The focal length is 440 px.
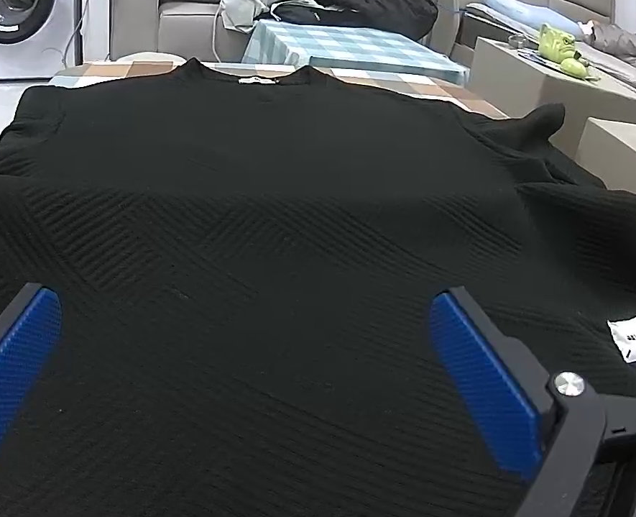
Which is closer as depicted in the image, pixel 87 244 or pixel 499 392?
pixel 499 392

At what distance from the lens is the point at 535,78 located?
1.029 m

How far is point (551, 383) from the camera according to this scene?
8.6 centimetres

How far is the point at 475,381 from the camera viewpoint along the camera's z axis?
107 millimetres

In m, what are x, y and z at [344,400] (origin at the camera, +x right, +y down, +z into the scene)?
(0.018, 0.087, 0.261)

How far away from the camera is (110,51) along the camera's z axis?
5.602 ft

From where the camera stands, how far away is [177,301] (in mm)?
291

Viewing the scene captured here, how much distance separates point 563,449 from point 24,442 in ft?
0.759

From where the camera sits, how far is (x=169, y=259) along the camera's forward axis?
31.1 cm

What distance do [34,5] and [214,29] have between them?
95.3 cm

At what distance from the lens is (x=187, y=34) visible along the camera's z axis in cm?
172.4

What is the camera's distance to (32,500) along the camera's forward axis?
160 mm

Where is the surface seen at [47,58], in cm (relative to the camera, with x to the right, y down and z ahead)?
(-135.8, -96.7, 175.1)

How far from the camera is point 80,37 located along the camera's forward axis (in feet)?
5.726

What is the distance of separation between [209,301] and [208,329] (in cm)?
2.4

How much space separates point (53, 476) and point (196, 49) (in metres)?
1.953

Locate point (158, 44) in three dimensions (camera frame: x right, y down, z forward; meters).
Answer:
(-0.708, -0.951, 1.716)

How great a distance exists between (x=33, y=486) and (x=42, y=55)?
229.3 cm

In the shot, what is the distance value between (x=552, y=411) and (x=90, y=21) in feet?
7.236
